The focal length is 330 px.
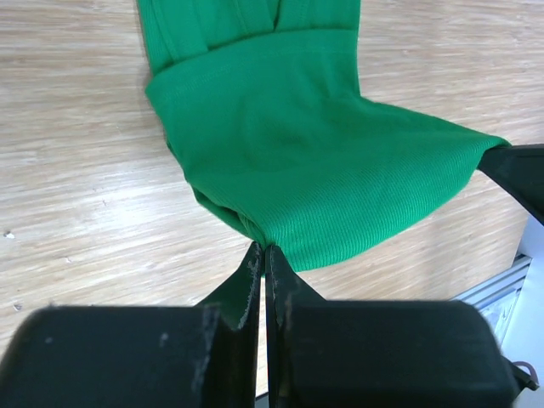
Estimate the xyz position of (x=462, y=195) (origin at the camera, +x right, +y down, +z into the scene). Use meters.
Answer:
(0.256, -0.015, 0.446)

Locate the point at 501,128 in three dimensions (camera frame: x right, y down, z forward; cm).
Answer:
(30.1, -10.1, 43.4)

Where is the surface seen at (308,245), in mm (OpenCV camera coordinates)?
(17, 18, 155)

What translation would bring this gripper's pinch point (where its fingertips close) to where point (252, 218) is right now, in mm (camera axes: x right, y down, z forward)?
(-6, -13, 1)

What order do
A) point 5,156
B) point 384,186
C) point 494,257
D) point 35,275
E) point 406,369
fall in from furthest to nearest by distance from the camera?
1. point 494,257
2. point 35,275
3. point 5,156
4. point 384,186
5. point 406,369

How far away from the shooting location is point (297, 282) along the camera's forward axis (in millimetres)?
94

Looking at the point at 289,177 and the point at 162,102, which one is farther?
the point at 162,102

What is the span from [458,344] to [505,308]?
805 millimetres

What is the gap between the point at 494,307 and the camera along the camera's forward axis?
2.095 ft

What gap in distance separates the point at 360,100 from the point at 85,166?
8.08 inches

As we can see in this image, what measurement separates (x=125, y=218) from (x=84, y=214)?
27 millimetres

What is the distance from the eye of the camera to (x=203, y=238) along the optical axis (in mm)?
280

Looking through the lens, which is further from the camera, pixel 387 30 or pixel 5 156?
pixel 387 30

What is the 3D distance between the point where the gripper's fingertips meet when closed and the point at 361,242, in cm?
4.8

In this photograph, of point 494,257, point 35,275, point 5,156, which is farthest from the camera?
point 494,257

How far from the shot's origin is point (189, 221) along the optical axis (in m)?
0.27

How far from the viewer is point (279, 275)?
9.9 centimetres

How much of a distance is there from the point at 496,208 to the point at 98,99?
548mm

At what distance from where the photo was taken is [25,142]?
19.7cm

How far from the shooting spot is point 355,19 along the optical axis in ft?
0.86

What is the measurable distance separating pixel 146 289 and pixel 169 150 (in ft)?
0.38

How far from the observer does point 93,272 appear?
24.6 centimetres

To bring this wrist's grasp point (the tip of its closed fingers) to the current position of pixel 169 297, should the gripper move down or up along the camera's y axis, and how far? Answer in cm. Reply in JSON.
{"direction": "down", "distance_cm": 6.1}

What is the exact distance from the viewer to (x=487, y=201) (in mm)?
487

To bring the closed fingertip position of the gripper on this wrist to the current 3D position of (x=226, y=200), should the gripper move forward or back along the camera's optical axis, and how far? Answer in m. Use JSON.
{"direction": "forward", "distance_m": 0.019}

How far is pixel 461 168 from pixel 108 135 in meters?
0.22

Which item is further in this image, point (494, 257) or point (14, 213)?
point (494, 257)
